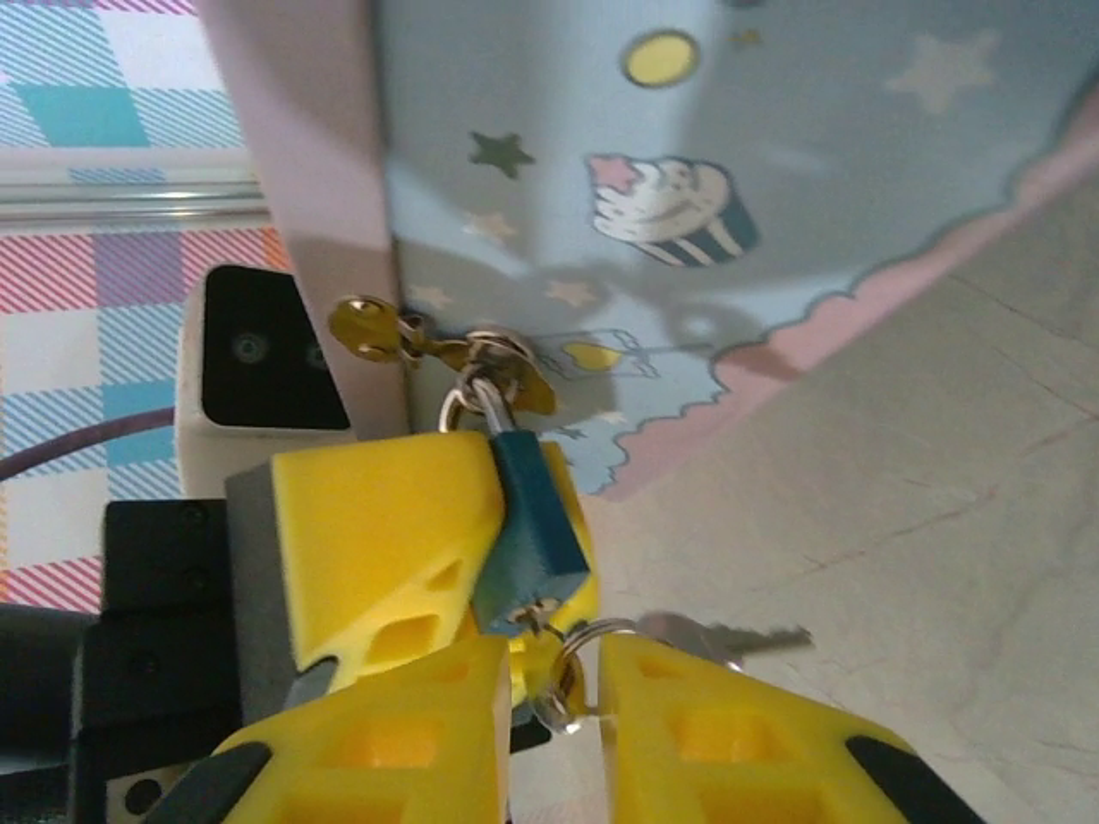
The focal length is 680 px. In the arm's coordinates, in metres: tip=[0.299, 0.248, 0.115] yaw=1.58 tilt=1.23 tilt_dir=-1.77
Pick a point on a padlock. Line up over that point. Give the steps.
Padlock: pixel (526, 515)
Going straight down, the gripper lands at: (1076, 543)
Offset right in the image ≈ -0.006 m
Offset up in the image ≈ 0.021 m
Image right, in the arm's axes = (cos(yaw), sin(yaw)) = (cos(1.58), sin(1.58)) = (-0.009, 1.000)
Image up, in the arm's axes = (-sin(yaw), cos(yaw)) = (-1.000, -0.009)
Move = offset right · image right + offset up · image up = -0.006 · (-0.009, 1.000) + 0.021 · (-1.000, -0.009) = (-0.021, -0.006) m
New position = tip + move = (0.299, 0.248) + (-0.021, -0.006) = (0.278, 0.242) m
Length of the move = √((-0.021)² + (-0.006)²) = 0.022 m
Already lined up (within 0.02 m)? 0.022 ≥ 0.02, so no
